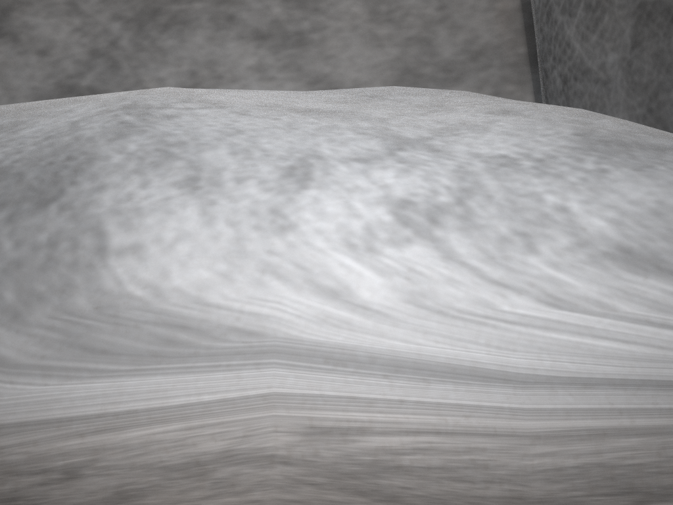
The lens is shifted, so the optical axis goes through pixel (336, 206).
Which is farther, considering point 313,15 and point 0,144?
point 313,15

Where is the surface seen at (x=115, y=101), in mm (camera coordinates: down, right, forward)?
(-41, -86, 226)

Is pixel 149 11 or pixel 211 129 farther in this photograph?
pixel 149 11

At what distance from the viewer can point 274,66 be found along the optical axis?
44cm

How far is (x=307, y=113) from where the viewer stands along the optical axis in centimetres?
23

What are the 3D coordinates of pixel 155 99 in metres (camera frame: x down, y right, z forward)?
(-0.04, -0.07, 0.23)

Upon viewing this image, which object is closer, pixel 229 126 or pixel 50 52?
pixel 229 126

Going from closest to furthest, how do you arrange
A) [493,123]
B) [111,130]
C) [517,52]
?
[111,130] < [493,123] < [517,52]

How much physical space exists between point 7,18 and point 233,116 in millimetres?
332

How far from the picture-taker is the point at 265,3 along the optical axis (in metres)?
0.44

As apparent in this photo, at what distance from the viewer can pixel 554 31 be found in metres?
0.38

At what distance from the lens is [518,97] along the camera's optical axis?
433mm

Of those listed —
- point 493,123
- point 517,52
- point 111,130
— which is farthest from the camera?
point 517,52

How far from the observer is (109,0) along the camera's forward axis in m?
0.44

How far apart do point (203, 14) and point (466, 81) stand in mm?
205

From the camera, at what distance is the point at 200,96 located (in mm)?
251

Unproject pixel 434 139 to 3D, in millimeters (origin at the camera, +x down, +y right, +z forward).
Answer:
(-24, 35, 208)

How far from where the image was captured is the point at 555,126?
21cm

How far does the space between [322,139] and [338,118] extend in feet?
0.10

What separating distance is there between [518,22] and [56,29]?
351 millimetres

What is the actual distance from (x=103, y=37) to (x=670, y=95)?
0.39 m

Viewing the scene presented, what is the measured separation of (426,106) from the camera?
27cm

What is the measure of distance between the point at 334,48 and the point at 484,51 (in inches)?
4.4
